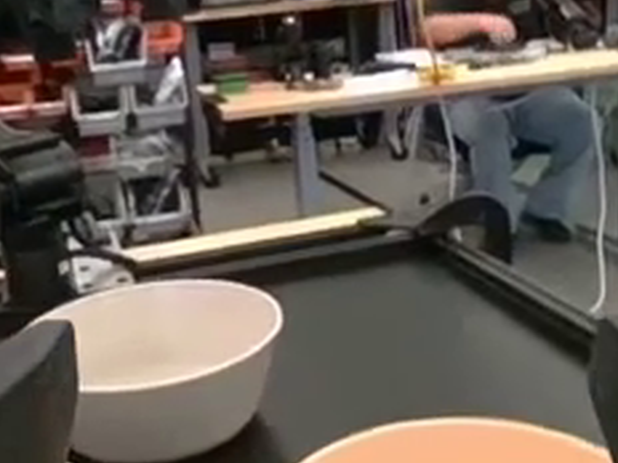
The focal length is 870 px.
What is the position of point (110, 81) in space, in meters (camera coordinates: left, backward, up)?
(0.526, -2.232, 0.398)

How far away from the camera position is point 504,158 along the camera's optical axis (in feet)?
10.073

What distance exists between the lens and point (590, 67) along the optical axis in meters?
2.512

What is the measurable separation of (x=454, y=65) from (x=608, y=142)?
33.05 inches

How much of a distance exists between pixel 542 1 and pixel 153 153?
56.40 inches

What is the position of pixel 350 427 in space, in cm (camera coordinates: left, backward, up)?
(-2.4, -52.6, -11.8)

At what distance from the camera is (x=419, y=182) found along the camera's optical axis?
12.856 ft

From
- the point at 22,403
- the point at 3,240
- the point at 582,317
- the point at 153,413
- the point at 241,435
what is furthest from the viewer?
the point at 3,240

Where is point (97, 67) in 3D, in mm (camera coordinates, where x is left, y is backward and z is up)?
(555, -2206, 429)

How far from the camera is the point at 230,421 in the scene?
50.0 cm

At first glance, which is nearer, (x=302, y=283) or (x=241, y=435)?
(x=241, y=435)

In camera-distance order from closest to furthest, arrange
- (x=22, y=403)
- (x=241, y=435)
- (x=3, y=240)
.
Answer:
1. (x=22, y=403)
2. (x=241, y=435)
3. (x=3, y=240)

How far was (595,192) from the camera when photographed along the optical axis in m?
3.224

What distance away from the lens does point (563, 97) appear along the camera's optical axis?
2950 millimetres

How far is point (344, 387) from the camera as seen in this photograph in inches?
22.60

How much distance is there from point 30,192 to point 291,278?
0.793 feet

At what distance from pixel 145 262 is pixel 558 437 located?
1.711 ft

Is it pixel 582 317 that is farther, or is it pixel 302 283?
pixel 302 283

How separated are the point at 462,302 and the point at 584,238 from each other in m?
2.696

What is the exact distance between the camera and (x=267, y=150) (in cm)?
429.3

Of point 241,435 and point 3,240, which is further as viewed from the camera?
point 3,240

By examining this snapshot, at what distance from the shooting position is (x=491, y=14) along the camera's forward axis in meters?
2.905

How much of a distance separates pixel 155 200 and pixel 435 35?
1.126m
